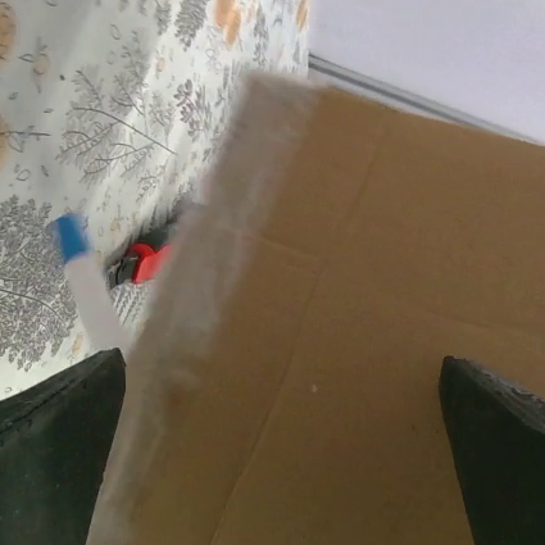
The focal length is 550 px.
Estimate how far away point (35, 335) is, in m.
0.287
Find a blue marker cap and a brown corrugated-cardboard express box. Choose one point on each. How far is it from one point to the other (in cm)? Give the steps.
Blue marker cap: at (68, 227), depth ≈ 27.5 cm
Brown corrugated-cardboard express box: at (404, 240), depth ≈ 15.3 cm
Offset in the image plane ≈ 14.4 cm
Depth offset = 27.5 - 15.3 = 12.2 cm
Distance = sqrt(offset in the image plane^2 + depth offset^2) = sqrt(14.4^2 + 12.2^2) = 18.9 cm
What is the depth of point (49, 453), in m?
0.101
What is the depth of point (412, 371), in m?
0.150
